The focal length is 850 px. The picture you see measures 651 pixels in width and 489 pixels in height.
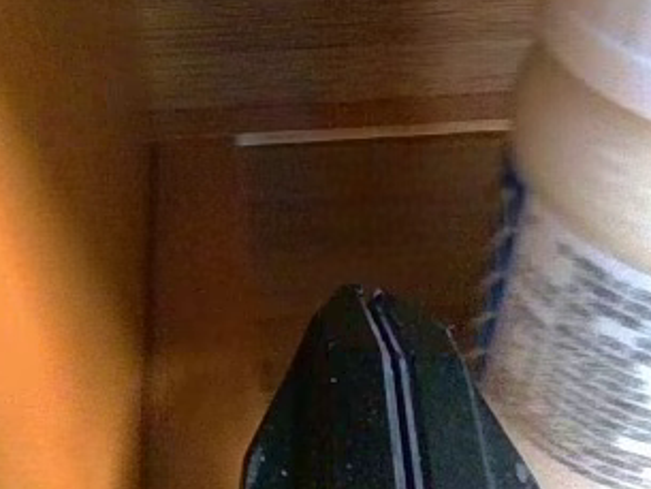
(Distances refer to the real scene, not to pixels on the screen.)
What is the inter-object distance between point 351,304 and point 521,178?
0.088 ft

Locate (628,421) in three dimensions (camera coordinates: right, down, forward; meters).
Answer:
(0.038, 0.022, 0.106)

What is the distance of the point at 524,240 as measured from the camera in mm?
106

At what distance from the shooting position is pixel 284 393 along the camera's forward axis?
87mm

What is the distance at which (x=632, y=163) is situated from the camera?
0.290 feet

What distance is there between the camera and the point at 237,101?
8.69 inches

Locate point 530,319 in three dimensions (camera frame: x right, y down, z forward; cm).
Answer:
(2.6, 1.0, 10.9)

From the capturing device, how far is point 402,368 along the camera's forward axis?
83 millimetres

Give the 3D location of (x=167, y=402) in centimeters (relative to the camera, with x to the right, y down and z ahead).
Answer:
(-2.7, 2.7, 14.1)

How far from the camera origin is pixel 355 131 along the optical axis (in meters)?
0.222

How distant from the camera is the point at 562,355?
0.107m

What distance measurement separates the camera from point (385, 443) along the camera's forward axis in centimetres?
7.3

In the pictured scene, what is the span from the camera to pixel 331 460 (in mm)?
71

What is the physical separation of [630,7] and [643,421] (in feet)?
0.170
